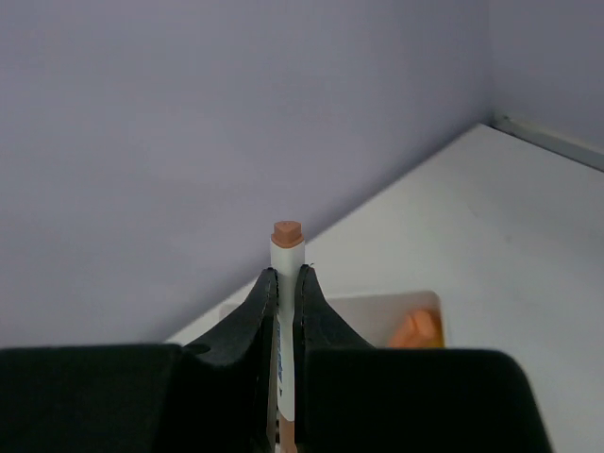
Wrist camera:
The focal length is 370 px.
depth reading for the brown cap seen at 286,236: 0.138 metres.
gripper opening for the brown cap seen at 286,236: 0.011 metres.
